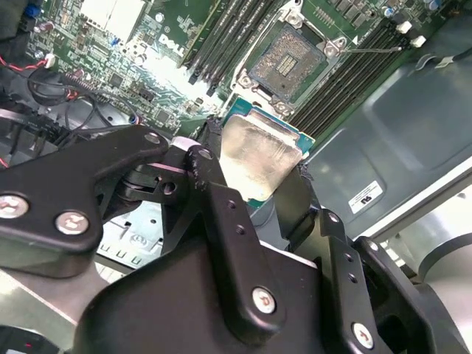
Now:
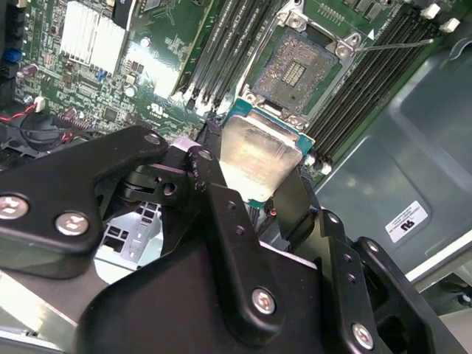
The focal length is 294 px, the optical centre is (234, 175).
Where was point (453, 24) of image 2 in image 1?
[421, 41]
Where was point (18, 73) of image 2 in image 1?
[35, 28]
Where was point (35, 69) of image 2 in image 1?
[51, 27]
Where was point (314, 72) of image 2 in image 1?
[304, 66]
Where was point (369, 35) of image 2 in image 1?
[353, 40]
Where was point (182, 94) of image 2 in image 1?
[187, 69]
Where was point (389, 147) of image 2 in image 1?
[359, 138]
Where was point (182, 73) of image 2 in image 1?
[190, 49]
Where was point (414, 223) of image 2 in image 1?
[371, 198]
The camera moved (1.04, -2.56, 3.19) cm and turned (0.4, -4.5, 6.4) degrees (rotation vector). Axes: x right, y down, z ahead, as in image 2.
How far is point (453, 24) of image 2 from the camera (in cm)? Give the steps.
Same point in image 1: (421, 41)
Lens distortion: small
With the camera's turn undone = (421, 41) rotated by (-0.4, 4.5, -6.4) degrees = (437, 14)
Shift in x = 437 - 453 = -16 px
Pixels from centre = 437 - 234 = 203 px
Depth = (focal length × move right - pixels from centre × move ahead) / shift = (294 × 1.04 - 203 × 3.19) / (-16) = (305.76 - 647.57) / (-16) = -341.81 / (-16) = 21.4 cm
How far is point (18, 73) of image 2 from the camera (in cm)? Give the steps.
Same point in image 1: (35, 28)
Lens distortion: small
With the camera's turn undone = (35, 28) rotated by (-0.4, 4.5, -6.4) degrees = (54, 58)
Shift in x = 54 - 18 = 36 px
Pixels from centre = 54 - 234 = -180 px
Depth = (focal length × move right - pixels from centre × move ahead) / shift = (294 × 1.04 - (-180) × 3.19) / 36 = (305.76 - (-574.2)) / 36 = 879.96 / 36 = 24.4 cm
